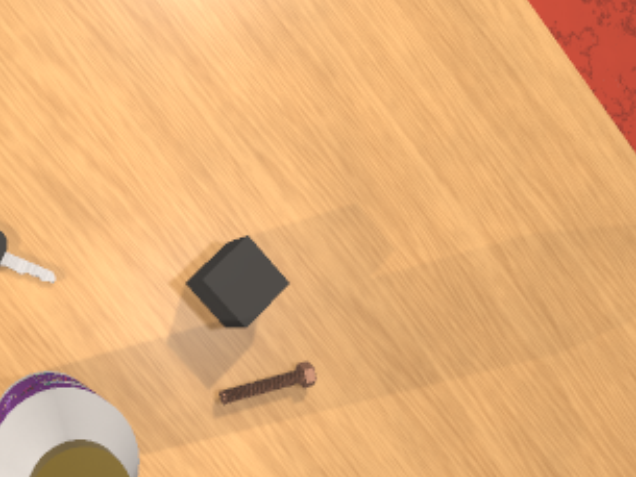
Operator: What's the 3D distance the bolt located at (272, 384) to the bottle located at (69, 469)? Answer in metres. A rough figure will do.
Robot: My estimate is 0.20 metres.
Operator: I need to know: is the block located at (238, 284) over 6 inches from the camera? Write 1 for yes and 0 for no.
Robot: 1
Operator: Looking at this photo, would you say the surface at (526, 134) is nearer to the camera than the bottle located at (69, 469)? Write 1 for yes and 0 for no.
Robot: 0
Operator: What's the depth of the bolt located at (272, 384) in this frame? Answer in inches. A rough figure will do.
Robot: Somewhere near 15 inches.
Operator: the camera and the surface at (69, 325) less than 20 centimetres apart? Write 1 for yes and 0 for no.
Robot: 0
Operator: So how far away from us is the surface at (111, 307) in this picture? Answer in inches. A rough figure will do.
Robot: It's roughly 14 inches from the lens.
